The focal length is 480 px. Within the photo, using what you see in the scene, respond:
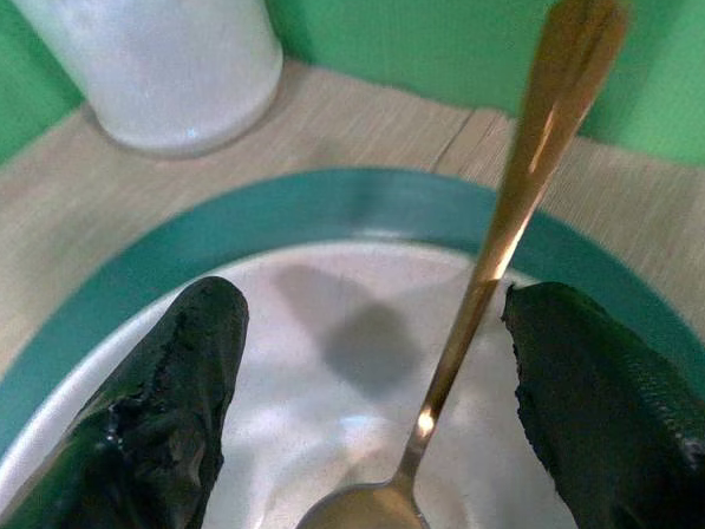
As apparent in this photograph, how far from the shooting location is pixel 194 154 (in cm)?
24.7

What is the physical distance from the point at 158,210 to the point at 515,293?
0.636 ft

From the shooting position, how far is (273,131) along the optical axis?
255 mm

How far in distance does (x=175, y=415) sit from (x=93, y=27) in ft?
0.60

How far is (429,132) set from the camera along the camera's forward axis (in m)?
0.23

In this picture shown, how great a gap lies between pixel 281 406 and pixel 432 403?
44 mm

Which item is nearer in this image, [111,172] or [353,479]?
[353,479]

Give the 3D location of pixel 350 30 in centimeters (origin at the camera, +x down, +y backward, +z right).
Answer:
(-10.9, -22.1, -0.1)

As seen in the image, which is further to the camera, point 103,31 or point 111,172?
point 111,172

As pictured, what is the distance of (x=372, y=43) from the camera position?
0.22m

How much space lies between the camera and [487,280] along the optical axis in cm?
10.0

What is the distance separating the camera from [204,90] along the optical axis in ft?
0.74

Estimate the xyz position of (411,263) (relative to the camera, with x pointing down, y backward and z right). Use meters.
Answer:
(0.000, -0.122, 0.015)

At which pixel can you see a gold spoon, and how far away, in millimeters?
[498, 243], 98 millimeters

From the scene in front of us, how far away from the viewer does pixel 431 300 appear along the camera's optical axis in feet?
0.40

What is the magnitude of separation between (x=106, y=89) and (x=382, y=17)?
12.5 centimetres

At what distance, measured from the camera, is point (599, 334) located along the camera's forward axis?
7.4cm

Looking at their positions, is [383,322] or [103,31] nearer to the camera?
[383,322]
